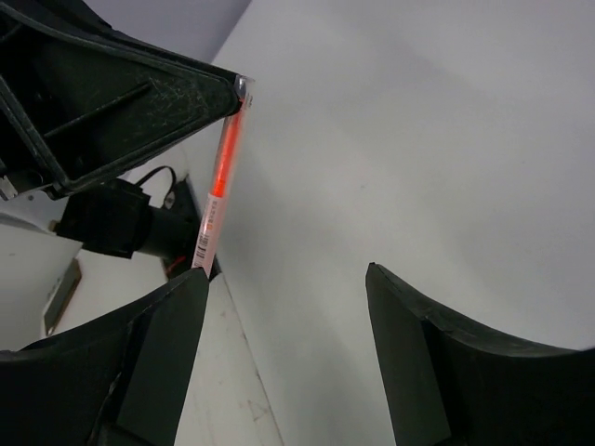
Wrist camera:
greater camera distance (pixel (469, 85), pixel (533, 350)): pixel (469, 85)
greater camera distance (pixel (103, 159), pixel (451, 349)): pixel (103, 159)
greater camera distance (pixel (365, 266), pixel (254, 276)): pixel (254, 276)
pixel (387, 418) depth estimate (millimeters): 247
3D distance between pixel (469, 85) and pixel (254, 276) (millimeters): 261
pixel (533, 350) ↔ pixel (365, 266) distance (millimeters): 232
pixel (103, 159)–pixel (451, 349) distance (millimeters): 153
